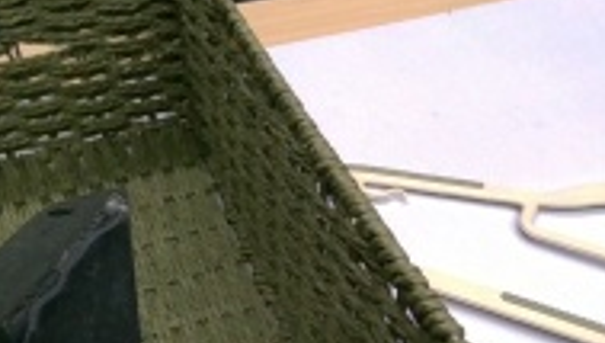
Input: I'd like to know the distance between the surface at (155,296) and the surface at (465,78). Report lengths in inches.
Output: They're about 10.1 in apart.
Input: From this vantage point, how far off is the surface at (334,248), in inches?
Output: The depth is 8.5 in.
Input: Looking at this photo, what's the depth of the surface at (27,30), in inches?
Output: About 13.5 in.
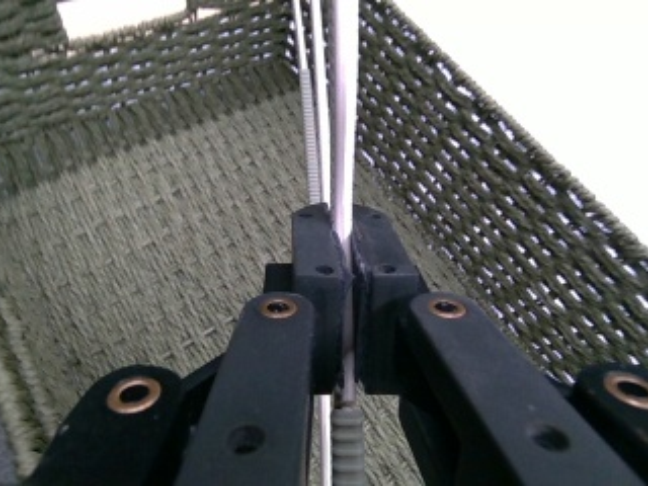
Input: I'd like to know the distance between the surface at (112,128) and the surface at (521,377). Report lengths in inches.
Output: They're about 12.9 in apart.
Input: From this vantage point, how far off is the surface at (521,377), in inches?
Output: The depth is 2.4 in.
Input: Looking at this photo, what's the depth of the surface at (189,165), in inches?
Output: About 12.4 in.
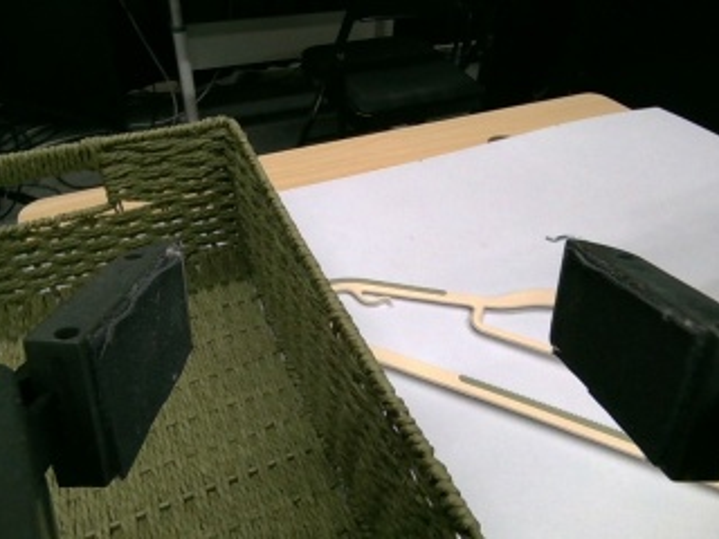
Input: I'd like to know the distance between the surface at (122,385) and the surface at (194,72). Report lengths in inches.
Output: They're about 75.7 in apart.
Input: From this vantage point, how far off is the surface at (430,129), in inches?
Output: The depth is 24.6 in.
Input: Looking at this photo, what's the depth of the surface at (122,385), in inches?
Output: About 2.9 in.
